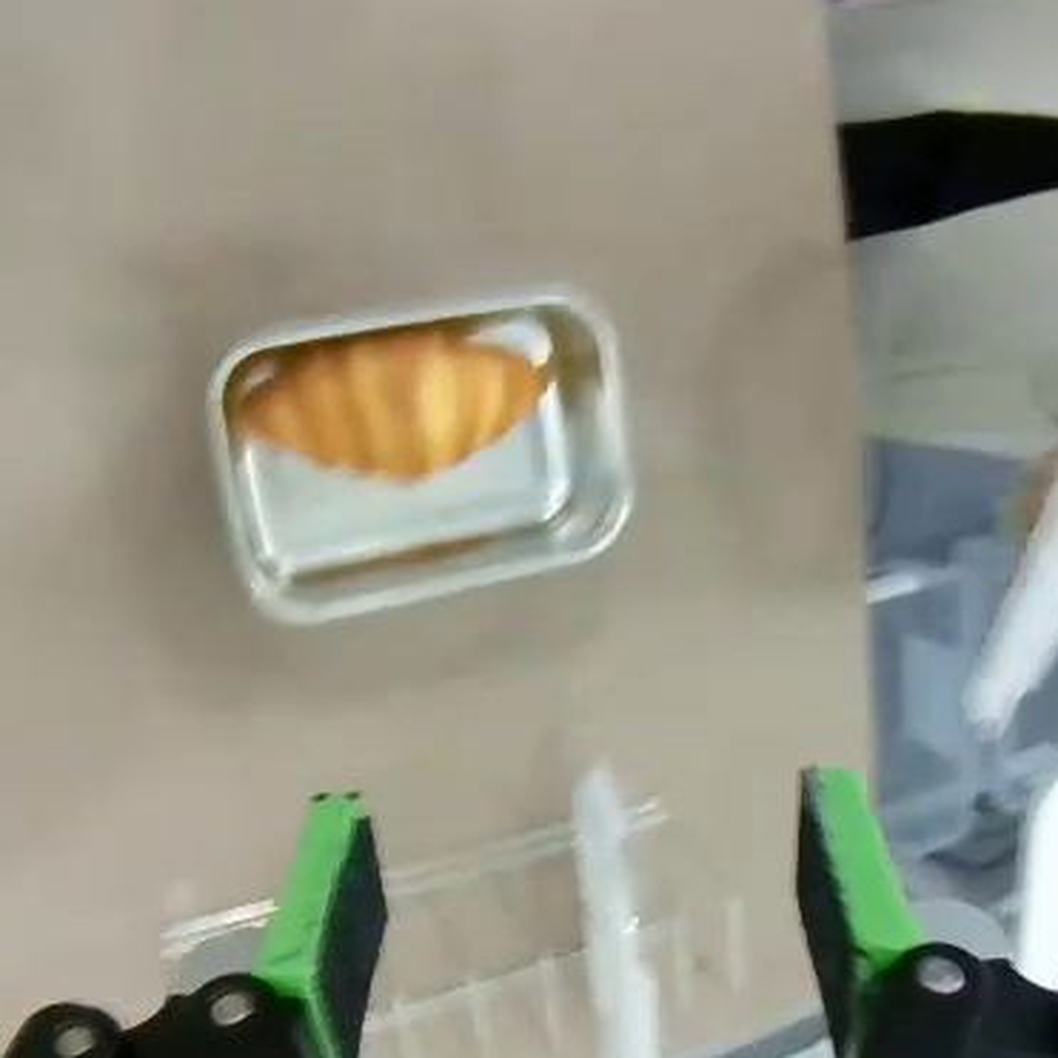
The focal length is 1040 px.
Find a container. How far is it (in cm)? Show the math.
Position in the image: (335, 543)
Opposite edges: (221, 487), (621, 423)
Apparent size = sqrt((621 - 221)^2 + (487 - 423)^2) = 405 px
Real size ≈ 20.1 cm
Distance = focal length * real size / apparent size = 1040 * 20.1 / 405 = 51.6 cm
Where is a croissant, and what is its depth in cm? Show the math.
Position in the image: (397, 403)
Opposite edges: (235, 404), (534, 404)
Apparent size = 534 - 235 = 299 px
Real size ≈ 14.1 cm
Distance = focal length * real size / apparent size = 1040 * 14.1 / 299 = 49.0 cm
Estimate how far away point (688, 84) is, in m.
0.505
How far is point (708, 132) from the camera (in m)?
0.516
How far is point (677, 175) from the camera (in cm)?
51.6
